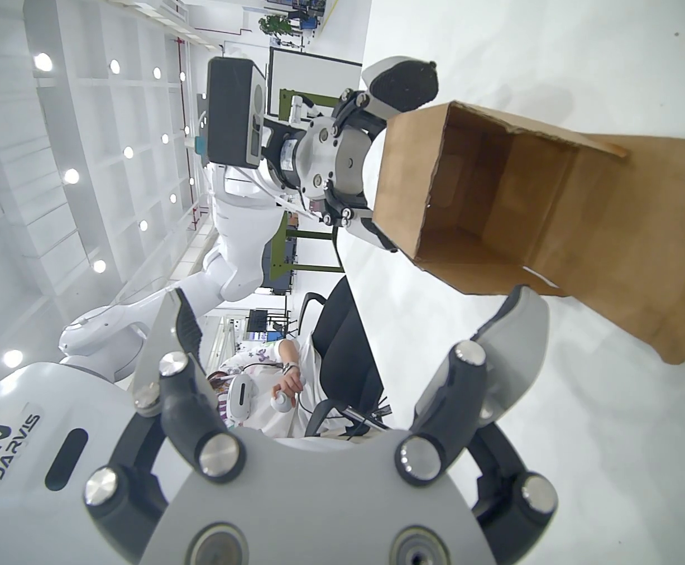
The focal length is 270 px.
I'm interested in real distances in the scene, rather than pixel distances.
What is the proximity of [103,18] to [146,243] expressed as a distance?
12.610 feet

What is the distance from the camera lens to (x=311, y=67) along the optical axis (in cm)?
125.9

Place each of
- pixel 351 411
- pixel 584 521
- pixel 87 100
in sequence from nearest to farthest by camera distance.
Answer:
pixel 584 521
pixel 351 411
pixel 87 100

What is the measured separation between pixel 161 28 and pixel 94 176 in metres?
3.393

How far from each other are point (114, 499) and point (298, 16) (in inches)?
229.34

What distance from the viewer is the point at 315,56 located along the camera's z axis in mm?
1240

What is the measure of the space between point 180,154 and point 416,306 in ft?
24.052

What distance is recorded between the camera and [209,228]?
21.088ft

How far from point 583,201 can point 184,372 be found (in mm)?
192

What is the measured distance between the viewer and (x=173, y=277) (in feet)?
19.084

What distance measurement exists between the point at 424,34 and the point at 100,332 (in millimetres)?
659

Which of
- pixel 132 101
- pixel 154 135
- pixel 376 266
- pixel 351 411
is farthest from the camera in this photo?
pixel 154 135

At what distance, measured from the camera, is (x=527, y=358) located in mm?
76

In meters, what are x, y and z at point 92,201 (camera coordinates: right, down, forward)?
(-4.063, -1.311, 3.890)

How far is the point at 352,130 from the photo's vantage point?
213 mm

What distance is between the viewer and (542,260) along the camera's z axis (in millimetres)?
153

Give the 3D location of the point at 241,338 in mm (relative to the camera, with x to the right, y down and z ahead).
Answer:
(-2153, 1166, 5591)

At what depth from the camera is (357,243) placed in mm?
538

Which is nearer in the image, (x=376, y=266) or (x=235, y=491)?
(x=235, y=491)

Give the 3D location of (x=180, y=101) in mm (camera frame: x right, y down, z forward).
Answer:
(-3646, -4079, 5410)

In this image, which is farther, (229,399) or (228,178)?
(229,399)

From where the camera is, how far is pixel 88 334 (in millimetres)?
429

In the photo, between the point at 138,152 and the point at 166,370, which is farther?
the point at 138,152
